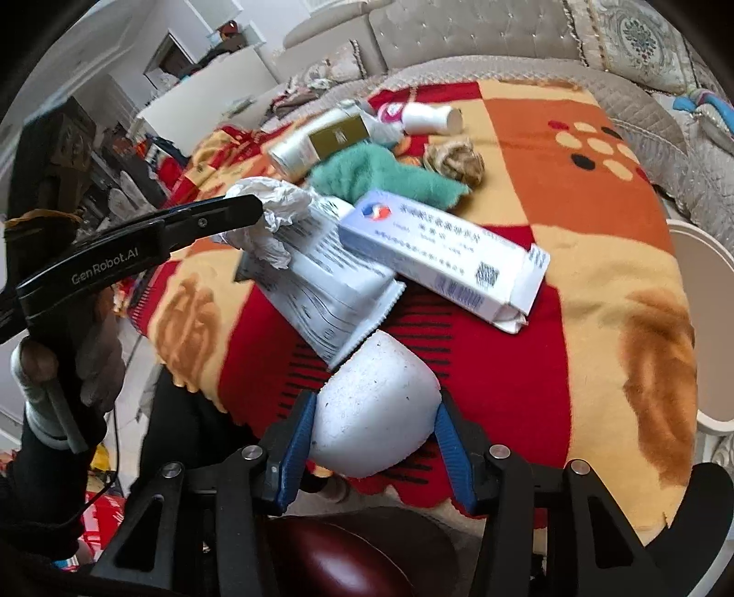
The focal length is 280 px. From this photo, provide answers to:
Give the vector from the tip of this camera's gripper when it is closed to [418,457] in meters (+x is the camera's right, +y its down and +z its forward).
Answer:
(0.025, 0.034, 0.010)

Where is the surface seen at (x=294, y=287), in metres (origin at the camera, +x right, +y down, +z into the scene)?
(-0.051, -0.026, 0.186)

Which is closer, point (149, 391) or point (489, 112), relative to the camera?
point (489, 112)

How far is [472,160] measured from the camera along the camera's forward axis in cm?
19.3

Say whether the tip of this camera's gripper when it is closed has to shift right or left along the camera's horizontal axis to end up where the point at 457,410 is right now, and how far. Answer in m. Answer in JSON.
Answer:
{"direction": "right", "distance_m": 0.031}

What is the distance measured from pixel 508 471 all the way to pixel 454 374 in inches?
3.58

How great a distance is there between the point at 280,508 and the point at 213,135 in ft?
3.340

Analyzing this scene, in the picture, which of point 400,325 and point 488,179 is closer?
point 400,325

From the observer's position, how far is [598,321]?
12.6 centimetres

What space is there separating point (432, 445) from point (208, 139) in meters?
0.996

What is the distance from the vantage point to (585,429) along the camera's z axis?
10.7cm

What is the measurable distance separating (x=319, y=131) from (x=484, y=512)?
0.259 m

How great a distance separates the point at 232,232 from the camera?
15.3 centimetres

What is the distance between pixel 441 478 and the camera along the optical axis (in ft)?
0.420

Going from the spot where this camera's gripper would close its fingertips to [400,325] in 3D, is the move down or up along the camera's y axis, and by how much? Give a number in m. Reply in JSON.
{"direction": "up", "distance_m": 0.037}

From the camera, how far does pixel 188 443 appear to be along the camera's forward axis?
0.836 feet

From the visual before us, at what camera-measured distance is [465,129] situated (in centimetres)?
27.5

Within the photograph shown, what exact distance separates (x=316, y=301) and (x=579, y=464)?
162 mm

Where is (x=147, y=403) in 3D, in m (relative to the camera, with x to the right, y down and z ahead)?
(-1.250, 0.435, 1.183)

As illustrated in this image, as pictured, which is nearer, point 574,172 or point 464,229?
point 464,229

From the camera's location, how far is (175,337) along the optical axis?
31.1 centimetres

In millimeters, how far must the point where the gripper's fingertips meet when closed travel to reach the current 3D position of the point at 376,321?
59

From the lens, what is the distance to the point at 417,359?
10.8 cm

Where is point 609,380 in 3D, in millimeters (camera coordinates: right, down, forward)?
(130, 29, 111)

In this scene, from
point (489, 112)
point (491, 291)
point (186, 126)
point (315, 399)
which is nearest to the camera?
point (315, 399)

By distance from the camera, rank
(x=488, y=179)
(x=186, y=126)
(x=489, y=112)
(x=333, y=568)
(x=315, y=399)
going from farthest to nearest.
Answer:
(x=186, y=126)
(x=489, y=112)
(x=488, y=179)
(x=333, y=568)
(x=315, y=399)

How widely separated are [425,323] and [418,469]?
8.8 cm
